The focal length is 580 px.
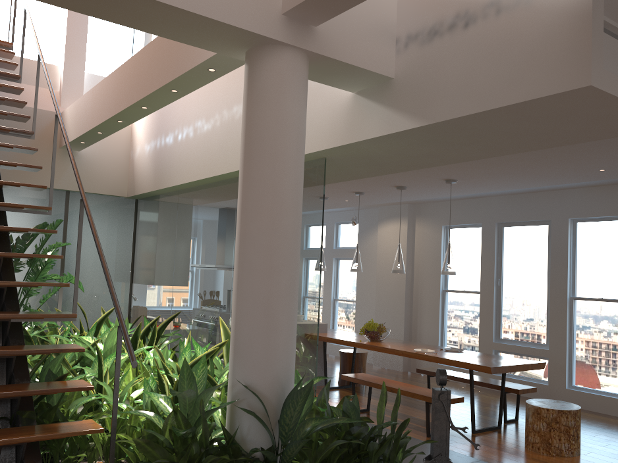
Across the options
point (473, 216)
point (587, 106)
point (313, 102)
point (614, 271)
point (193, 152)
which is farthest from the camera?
point (473, 216)

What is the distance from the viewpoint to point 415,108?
3.11m

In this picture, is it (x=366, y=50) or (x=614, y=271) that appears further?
(x=614, y=271)

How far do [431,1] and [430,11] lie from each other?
0.17 ft

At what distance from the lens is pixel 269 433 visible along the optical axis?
8.72 ft

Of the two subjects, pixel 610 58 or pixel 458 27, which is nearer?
pixel 610 58

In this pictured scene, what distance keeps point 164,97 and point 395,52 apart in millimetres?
1825

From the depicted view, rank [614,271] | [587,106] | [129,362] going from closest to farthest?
[587,106] → [129,362] → [614,271]

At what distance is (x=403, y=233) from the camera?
31.2ft

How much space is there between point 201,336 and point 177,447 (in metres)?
2.57

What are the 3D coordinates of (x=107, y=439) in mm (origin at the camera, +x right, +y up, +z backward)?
(-1076, -1112, -3100)

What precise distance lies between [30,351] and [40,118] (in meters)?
3.95

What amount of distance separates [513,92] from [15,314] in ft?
9.02

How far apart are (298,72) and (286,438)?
69.1 inches

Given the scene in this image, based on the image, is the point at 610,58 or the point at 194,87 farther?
the point at 194,87

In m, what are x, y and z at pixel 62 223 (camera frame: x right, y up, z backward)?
(-2.67, 0.08, -6.35)

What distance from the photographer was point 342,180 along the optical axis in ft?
16.0

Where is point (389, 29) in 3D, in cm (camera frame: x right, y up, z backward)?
(45, 112, -325)

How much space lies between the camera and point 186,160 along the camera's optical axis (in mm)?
5444

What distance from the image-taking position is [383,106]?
3315 millimetres

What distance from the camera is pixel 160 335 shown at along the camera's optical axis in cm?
521

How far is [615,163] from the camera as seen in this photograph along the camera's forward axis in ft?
16.2

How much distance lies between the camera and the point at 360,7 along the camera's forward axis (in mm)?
3124
